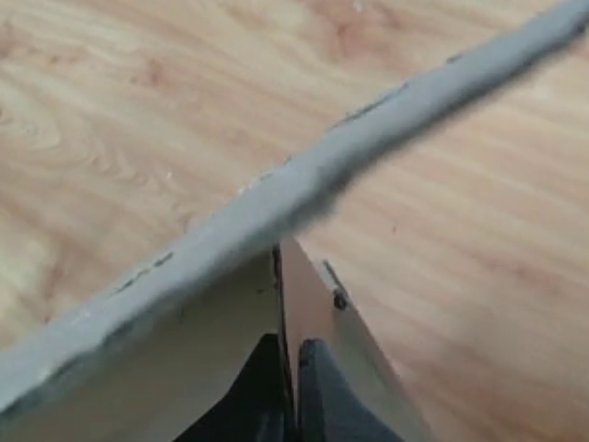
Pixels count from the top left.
Which is closer: the surface at <327, 404>, the surface at <377, 207>?
the surface at <327, 404>
What distance separates the surface at <109, 37> from the camera, in centimeters?
64.8 cm
Estimate how far the surface at <41, 166> lies from the surface at <396, 211> in the physical scene. Give it in centimeters.
30.9 cm
